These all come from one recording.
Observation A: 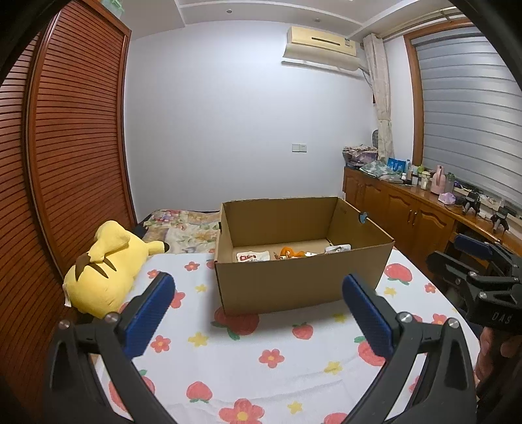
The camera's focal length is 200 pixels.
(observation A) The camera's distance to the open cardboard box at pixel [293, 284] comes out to 30 centimetres.
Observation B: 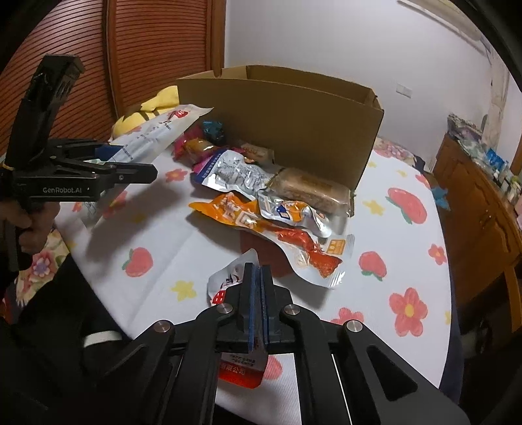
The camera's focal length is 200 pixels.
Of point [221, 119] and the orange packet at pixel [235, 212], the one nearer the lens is the orange packet at pixel [235, 212].
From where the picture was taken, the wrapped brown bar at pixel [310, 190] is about 22 centimetres away.
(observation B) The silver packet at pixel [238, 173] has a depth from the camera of 23 centimetres.
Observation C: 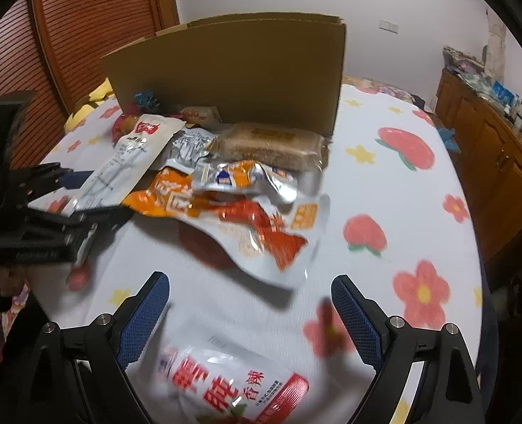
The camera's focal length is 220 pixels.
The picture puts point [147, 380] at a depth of 9 centimetres.
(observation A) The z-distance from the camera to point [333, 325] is 29 centimetres.
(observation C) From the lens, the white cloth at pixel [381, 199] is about 17 centimetres away.
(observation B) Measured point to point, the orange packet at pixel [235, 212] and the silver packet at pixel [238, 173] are 6 centimetres apart.
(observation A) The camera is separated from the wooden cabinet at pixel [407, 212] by 128 centimetres.
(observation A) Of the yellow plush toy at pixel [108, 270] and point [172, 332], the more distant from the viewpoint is the yellow plush toy at pixel [108, 270].
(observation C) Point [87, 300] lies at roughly 12 centimetres from the camera.
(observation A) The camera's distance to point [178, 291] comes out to 37 centimetres.
